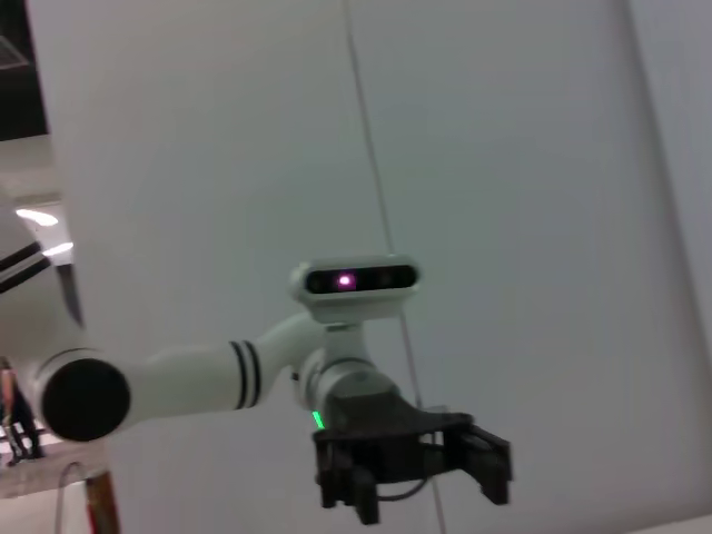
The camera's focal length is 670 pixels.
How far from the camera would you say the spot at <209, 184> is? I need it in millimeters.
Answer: 815 millimeters.
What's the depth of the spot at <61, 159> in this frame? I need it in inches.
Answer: 31.5 inches.
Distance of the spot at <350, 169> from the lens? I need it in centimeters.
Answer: 84.0 centimeters.
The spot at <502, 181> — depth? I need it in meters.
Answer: 0.866 meters.
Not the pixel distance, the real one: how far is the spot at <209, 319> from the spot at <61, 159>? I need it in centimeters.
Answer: 25.5 centimeters.
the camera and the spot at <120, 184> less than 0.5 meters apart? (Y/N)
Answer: N.
